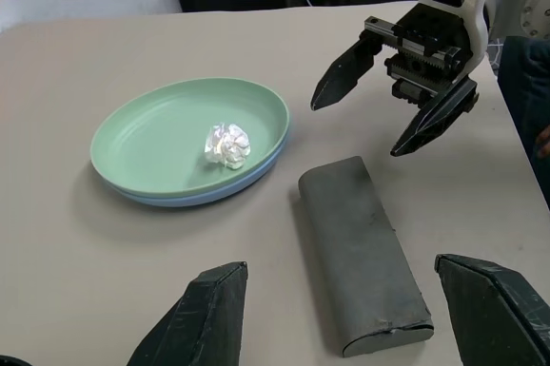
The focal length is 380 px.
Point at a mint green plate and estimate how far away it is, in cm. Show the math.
Position in the image: (191, 136)
Endpoints: (91, 159), (287, 116)
Span in the image = √((287 − 91)² + (159 − 116)²) = 201 px
Physical span ≈ 18.8 cm
Distance = focal length × physical span ÷ span in the image = 380 × 18.8 ÷ 201 = 35.5 cm
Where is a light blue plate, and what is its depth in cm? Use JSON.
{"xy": [176, 202], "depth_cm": 31.1}
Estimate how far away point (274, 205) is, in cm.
31.9
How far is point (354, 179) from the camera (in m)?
0.305
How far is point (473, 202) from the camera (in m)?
0.303
